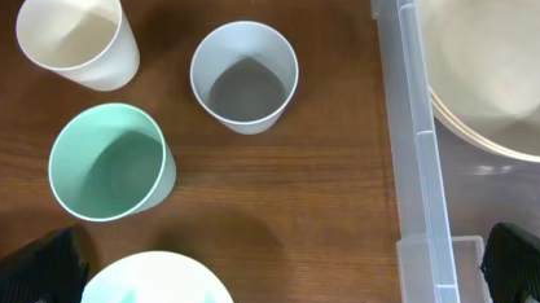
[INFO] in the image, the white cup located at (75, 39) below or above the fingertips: above
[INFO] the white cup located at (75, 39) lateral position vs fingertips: left 7 inches
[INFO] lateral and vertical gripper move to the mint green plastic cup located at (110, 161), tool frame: left 6 inches and down 5 inches
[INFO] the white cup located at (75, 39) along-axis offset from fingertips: 11 inches
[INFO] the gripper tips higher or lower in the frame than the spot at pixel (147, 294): higher
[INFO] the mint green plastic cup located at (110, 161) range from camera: 14 inches
